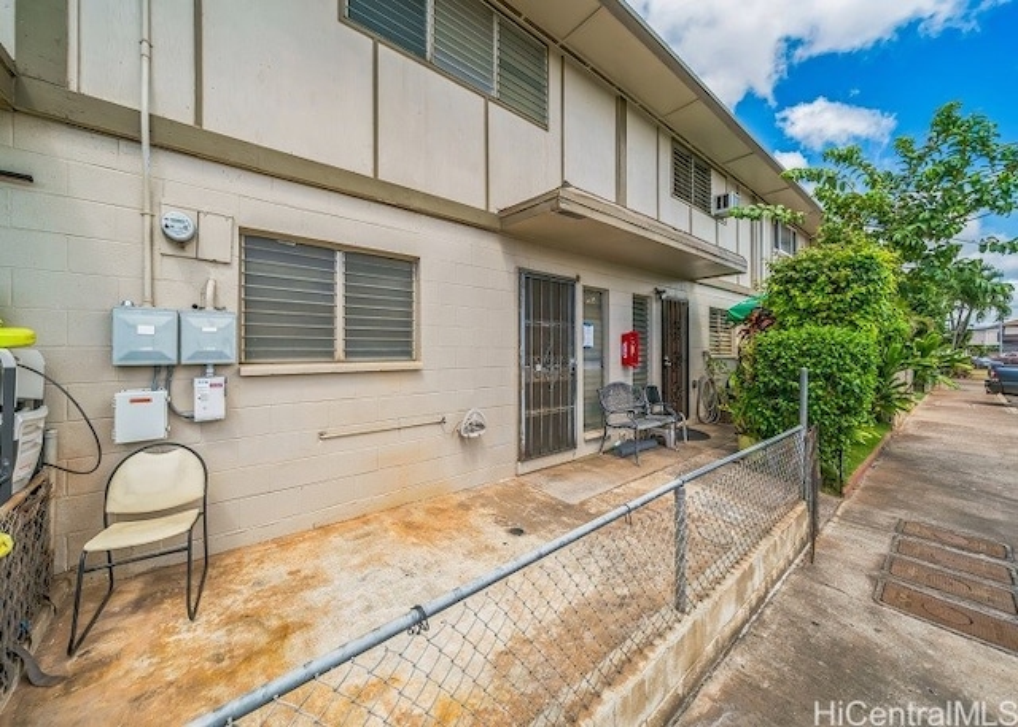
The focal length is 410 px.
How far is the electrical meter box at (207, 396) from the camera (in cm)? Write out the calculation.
Opposite edges: (209, 375), (209, 421)
True span ≈ 32.5 cm
Span in pixels = 421 − 375 = 46 px
Depth = focal length × true span / span in pixels = 410 × 32.5 / 46 = 289.7 cm
